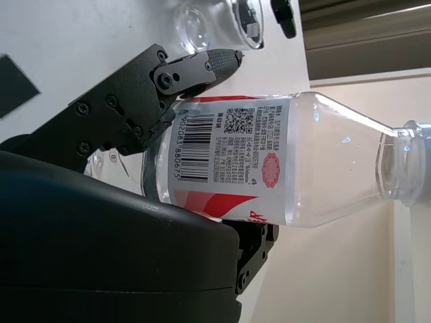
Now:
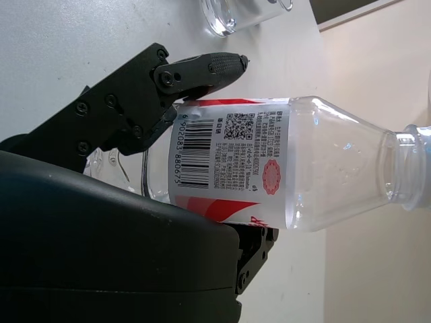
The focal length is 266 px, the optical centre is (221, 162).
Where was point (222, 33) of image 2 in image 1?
[194, 53]
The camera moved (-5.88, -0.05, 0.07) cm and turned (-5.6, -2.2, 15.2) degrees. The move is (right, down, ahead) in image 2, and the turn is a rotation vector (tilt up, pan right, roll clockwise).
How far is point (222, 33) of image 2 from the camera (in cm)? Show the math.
Same point in image 1: (194, 53)
Lens distortion: small
Corrected for the turn = (194, 53) rotated by (5.6, 2.2, -15.2) degrees = (171, 32)
Shift in x = 171 - 222 = -51 px
Pixels from centre = 171 - 221 = -50 px
Depth = (focal length × move right - pixels from centre × move ahead) / shift = (266 × (-5.88) - (-50) × 0.07) / (-51) = (-1564.08 - (-3.5)) / (-51) = -1560.58 / (-51) = 30.6 cm
